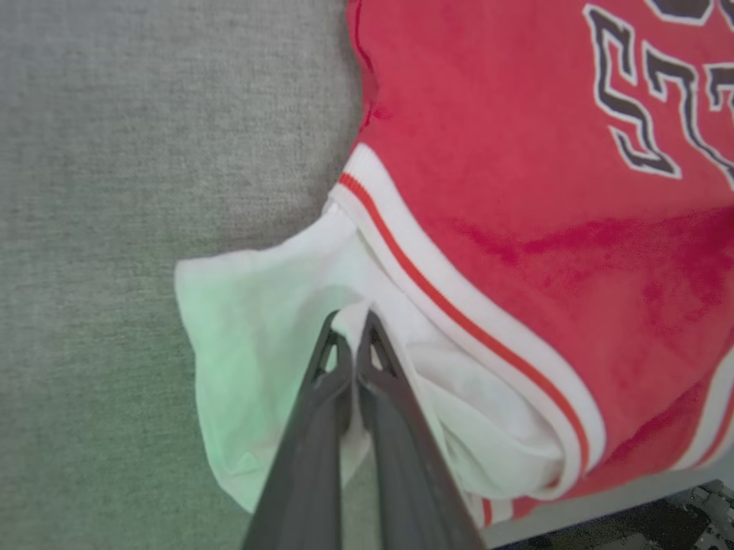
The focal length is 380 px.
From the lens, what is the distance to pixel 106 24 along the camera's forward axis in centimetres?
10.5

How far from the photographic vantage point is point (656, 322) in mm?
147

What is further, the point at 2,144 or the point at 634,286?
the point at 634,286

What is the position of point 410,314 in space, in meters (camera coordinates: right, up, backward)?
(0.014, -0.013, -0.124)

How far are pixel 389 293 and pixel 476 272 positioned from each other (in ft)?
0.102

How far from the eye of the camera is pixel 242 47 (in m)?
0.120

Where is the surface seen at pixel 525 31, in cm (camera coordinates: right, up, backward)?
(5.7, 8.8, -13.2)

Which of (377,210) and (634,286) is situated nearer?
(377,210)

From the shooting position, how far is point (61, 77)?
104 millimetres

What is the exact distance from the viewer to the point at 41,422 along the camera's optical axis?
109 mm

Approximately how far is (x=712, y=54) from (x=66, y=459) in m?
0.295

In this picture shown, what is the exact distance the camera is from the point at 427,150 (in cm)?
12.4

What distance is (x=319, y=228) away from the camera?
11.7 cm

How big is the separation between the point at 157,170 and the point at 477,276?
109 millimetres

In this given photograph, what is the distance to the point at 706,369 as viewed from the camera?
14.8 centimetres

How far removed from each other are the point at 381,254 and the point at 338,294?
0.062ft

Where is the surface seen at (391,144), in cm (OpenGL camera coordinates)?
(0.8, 4.2, -12.1)

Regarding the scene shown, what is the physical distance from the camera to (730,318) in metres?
0.152

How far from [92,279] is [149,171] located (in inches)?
1.47

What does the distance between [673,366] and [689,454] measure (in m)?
0.044

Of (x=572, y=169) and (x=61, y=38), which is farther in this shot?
(x=572, y=169)
